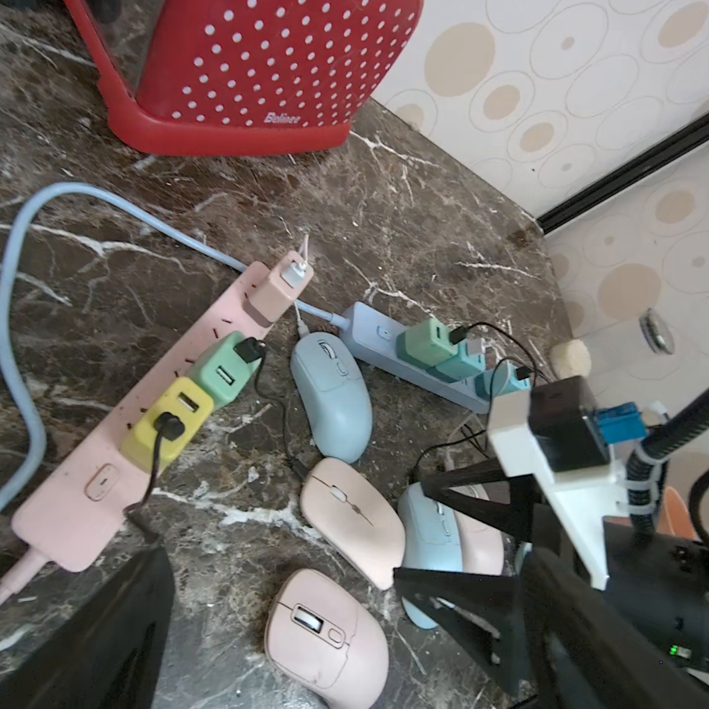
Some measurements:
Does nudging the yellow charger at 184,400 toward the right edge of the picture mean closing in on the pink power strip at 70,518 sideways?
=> no
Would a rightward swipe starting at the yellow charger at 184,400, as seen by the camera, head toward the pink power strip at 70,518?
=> no
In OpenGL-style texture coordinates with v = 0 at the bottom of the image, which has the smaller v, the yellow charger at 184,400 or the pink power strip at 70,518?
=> the pink power strip
